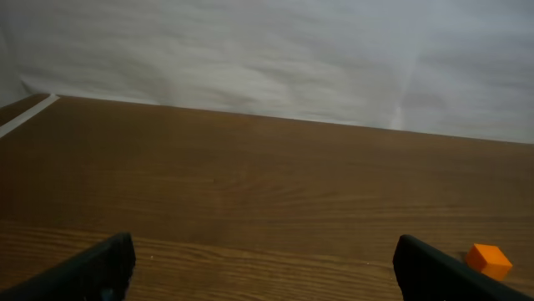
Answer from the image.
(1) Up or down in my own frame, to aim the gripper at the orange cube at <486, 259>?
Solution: down
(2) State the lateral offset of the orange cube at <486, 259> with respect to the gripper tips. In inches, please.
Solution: 9.2 right
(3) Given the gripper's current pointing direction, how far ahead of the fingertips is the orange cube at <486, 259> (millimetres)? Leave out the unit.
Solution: 151
